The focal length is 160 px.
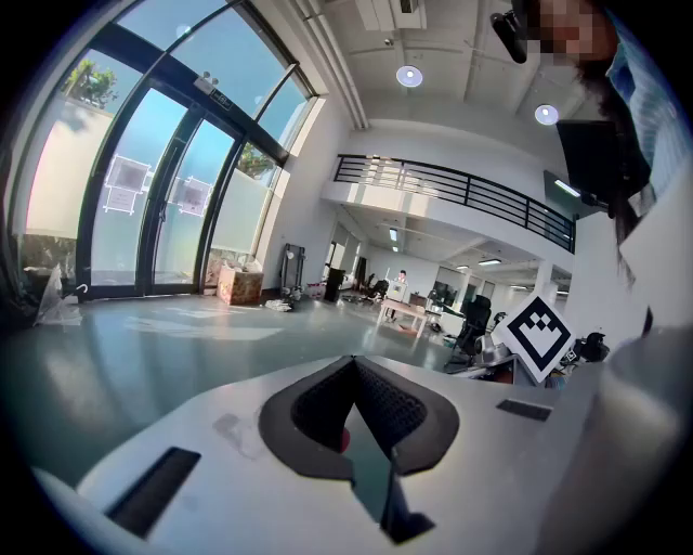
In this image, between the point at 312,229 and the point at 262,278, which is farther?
the point at 312,229

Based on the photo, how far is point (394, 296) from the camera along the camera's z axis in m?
4.508

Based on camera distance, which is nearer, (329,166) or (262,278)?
(262,278)

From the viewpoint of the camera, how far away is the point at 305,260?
441.2 cm

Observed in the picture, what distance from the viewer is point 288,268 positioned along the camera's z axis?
3680mm

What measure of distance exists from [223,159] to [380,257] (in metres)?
6.194

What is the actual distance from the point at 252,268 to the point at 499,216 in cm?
558.0

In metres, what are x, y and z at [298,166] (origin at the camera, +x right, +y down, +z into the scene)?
(-1.147, -2.456, 3.055)

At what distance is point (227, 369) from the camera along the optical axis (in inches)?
42.63

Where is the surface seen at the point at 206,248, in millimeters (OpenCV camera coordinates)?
(-2307, -494, 2095)

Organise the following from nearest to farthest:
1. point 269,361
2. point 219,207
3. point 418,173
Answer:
1. point 269,361
2. point 219,207
3. point 418,173

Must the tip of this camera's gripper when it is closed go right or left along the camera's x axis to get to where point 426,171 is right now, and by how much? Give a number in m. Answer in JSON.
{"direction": "right", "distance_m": 1.871}

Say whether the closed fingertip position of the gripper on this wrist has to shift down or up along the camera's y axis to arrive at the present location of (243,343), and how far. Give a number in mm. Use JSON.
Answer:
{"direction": "down", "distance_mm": 618}

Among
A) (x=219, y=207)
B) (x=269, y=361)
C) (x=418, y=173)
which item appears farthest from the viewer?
(x=418, y=173)

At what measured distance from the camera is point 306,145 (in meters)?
3.025

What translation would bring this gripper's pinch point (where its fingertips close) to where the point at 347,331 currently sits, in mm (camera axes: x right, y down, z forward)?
(-85, 864, 2743)

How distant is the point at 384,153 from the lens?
3.766m

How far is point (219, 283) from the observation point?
2363 mm

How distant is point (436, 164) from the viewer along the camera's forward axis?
3.378m

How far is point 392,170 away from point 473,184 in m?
2.096

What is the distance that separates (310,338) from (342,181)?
4.103m

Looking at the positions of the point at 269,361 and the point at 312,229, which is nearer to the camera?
the point at 269,361

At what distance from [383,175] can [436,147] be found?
64.75 inches

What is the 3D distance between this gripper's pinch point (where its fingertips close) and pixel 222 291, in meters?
3.092

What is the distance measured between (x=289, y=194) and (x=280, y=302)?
2.267m

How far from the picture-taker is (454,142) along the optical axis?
3.178 m

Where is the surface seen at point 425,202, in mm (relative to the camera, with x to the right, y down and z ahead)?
(1758, -1858, 3528)
